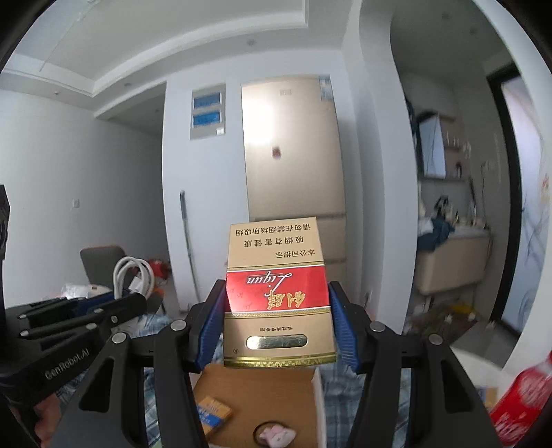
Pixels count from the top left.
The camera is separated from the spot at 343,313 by 9 centimeters.
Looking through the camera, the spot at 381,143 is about 106 centimeters away.
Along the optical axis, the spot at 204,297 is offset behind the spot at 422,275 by 65 centimeters.
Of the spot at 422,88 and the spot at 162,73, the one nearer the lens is the spot at 422,88.
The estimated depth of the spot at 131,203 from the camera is 264 centimeters.
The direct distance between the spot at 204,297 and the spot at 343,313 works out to 196 centimeters.
